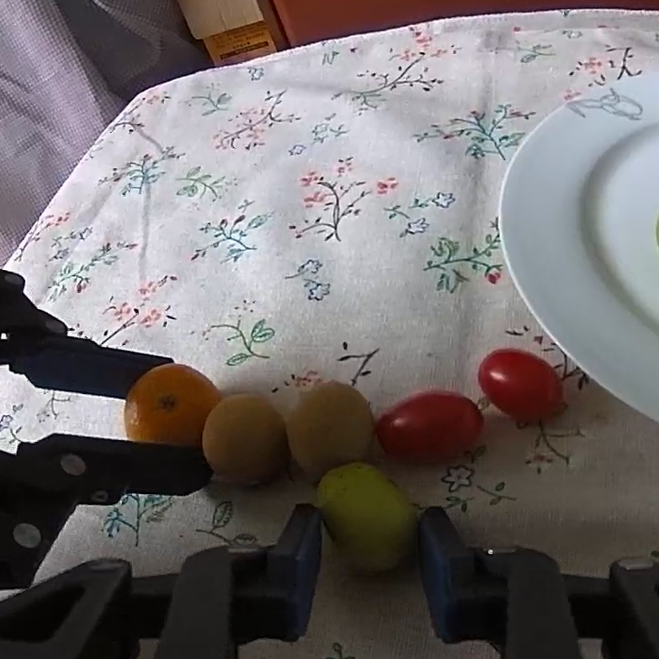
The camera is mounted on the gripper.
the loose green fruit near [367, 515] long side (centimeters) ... 3
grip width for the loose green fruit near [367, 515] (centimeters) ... 2
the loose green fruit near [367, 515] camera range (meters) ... 0.14
